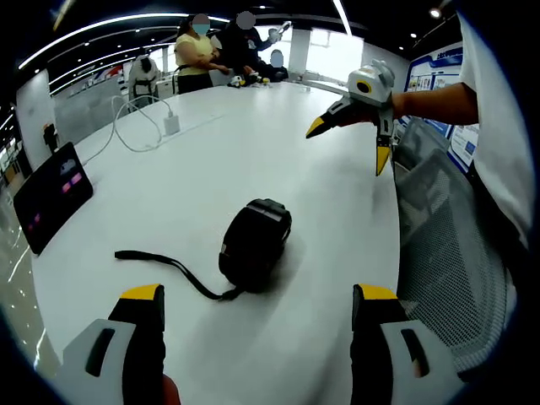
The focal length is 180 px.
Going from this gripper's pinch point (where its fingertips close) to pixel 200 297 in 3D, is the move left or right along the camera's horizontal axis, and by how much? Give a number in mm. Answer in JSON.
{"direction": "left", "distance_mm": 75}

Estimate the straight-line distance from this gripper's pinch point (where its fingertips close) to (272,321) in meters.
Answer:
0.080

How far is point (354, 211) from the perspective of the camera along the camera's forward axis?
0.939ft

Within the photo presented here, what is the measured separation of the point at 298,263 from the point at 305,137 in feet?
1.281

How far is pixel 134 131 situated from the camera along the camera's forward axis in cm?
49.0

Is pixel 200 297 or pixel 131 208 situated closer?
pixel 200 297

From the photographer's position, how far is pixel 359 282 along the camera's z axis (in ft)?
0.641

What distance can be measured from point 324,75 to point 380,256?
17.720 feet

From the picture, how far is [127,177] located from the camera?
0.304 meters

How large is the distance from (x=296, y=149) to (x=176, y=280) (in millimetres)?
379

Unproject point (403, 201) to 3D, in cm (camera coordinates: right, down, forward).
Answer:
(35.4, -0.9, 35.0)

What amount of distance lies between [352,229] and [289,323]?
0.570 feet

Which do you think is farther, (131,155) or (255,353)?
(131,155)

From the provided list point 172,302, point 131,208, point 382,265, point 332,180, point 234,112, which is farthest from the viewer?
point 234,112

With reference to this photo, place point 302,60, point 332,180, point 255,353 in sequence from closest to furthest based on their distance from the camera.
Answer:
point 255,353
point 332,180
point 302,60

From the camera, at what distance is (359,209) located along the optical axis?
0.950ft

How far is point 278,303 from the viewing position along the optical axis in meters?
0.176

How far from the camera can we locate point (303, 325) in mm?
159

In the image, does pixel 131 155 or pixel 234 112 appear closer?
pixel 131 155

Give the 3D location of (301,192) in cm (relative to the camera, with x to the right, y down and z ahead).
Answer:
(6.6, -2.1, 30.9)

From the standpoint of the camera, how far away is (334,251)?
0.750 feet

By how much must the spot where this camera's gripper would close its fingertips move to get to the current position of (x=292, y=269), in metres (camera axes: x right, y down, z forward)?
(0.031, 0.021, 0.092)

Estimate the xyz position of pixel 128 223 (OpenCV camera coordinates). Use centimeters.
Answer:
(-21.9, 3.0, 22.7)

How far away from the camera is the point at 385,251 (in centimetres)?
23.0

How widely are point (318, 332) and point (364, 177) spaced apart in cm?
34.4

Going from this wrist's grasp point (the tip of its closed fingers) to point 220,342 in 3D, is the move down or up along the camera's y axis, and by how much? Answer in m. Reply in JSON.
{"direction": "down", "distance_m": 0.083}

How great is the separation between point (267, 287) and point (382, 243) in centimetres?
20.0
